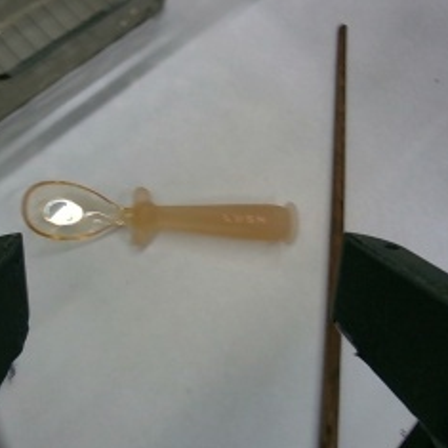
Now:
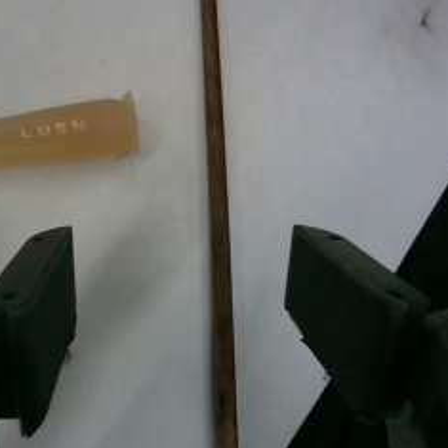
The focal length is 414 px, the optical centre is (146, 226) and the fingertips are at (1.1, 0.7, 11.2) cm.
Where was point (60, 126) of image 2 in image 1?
[249, 218]
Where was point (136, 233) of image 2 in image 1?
[277, 298]
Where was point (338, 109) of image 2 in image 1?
[420, 237]
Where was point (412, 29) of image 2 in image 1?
out of view
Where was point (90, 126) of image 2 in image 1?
[267, 221]
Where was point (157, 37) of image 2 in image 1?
[303, 169]
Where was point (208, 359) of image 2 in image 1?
[318, 398]
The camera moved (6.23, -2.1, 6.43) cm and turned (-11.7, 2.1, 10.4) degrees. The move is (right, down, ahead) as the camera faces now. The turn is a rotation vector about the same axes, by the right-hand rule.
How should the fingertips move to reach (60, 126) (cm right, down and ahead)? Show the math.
In image 1: (249, 218)
Lens distortion: small
With the camera's turn undone = (249, 218) rotated by (11.7, -2.1, -10.4) degrees = (225, 115)
Parallax in x = 225 − 60 = 165 px
Pixels from centre = 225 − 146 = 79 px
Depth = (focal length × move right − pixels from centre × move ahead) ÷ parallax = (414 × 6.23 − 79 × 6.43) ÷ 165 = (2579.22 − 507.97) ÷ 165 = 2071.25 ÷ 165 = 12.6 cm
Right of the camera = (x − centre x) × depth ÷ focal length = (60 − 146) × 12.6 ÷ 414 = -2.6 cm
Down from the camera = (y − centre y) × depth ÷ focal length = (126 − 226) × 12.6 ÷ 414 = -3.0 cm
From the fingertips = (right, down, depth) − fingertips = (-2.6, -3.0, 12.6) − (1.1, 0.7, 11.2) = (-3.7, -3.7, 1.4) cm
Between the fingers? no
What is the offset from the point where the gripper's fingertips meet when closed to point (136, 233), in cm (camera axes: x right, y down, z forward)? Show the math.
In image 1: (277, 298)
Lens distortion: small
With the camera's turn undone = (277, 298) rotated by (11.7, -2.1, -10.4) degrees = (262, 190)
Parallax in x = 262 − 136 = 126 px
Pixels from centre = 262 − 146 = 116 px
Depth = (focal length × move right − pixels from centre × move ahead) ÷ parallax = (414 × 6.23 − 116 × 6.43) ÷ 126 = (2579.22 − 745.88) ÷ 126 = 1833.34 ÷ 126 = 14.6 cm
Right of the camera = (x − centre x) × depth ÷ focal length = (136 − 146) × 14.6 ÷ 414 = -0.4 cm
Down from the camera = (y − centre y) × depth ÷ focal length = (233 − 226) × 14.6 ÷ 414 = 0.2 cm
From the fingertips = (right, down, depth) − fingertips = (-0.4, 0.2, 14.6) − (1.1, 0.7, 11.2) = (-1.5, -0.5, 3.4) cm
Between the fingers? no
